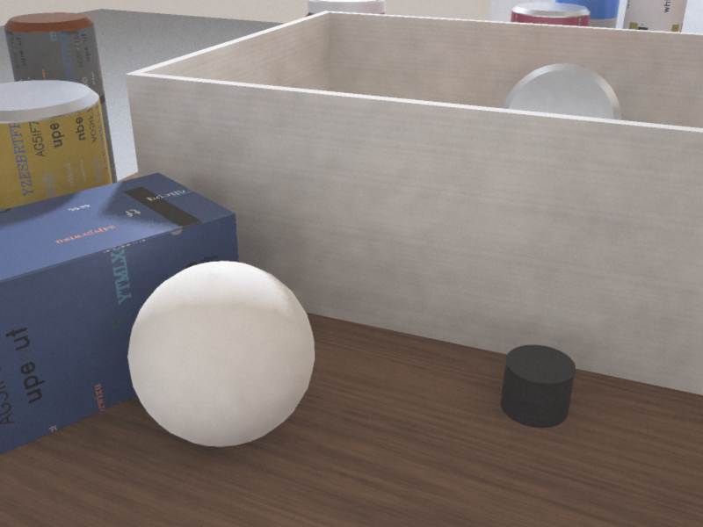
farther from camera: the spot at pixel (x=597, y=83) than the ball seen at (x=221, y=353)? (yes/no)
yes
Who is nearer to the camera, the cylinder seen at (x=537, y=386) or the spot at pixel (x=342, y=60)?
the cylinder seen at (x=537, y=386)
Give the 3D distance separating the cylinder seen at (x=537, y=386) and the ball seen at (x=221, y=353).
13.2 centimetres
In this photo, does the spot at pixel (x=672, y=343) lie less than 50 centimetres from the point the shot was taken from? (yes/no)
yes
Is distance camera to the spot at pixel (x=381, y=259) smaller than 50 centimetres? (yes/no)
yes
I'd like the distance from the camera to the spot at pixel (x=290, y=304).
28.1 centimetres
What's the distance to the spot at pixel (x=368, y=501) from the camera position?
27.1 centimetres
Estimate the camera's range to the spot at pixel (x=492, y=95).
56.2 centimetres
